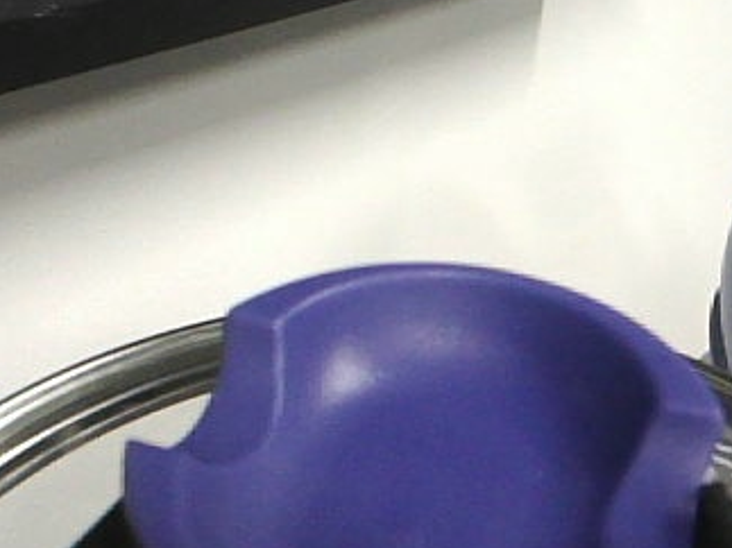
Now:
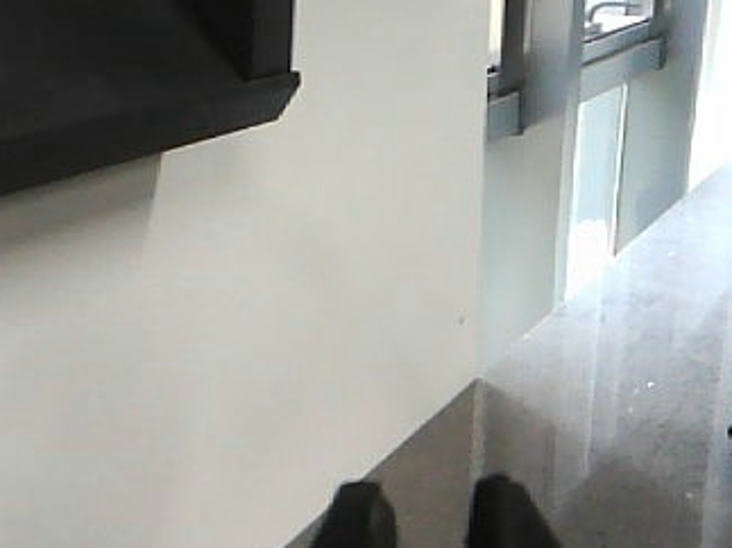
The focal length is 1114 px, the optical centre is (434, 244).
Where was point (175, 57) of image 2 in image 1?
out of view
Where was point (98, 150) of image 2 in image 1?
out of view
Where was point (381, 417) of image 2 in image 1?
out of view
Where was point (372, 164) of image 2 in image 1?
out of view
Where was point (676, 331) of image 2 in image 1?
out of view
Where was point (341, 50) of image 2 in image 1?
out of view
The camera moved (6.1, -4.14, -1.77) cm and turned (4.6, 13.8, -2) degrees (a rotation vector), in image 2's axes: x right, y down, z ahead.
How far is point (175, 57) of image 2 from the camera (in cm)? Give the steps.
Match in image 1: out of view, so can't triangulate
Estimated depth ≈ 44.0 cm
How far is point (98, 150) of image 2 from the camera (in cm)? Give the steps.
Match in image 1: out of view, so can't triangulate
Estimated depth ≈ 39.6 cm
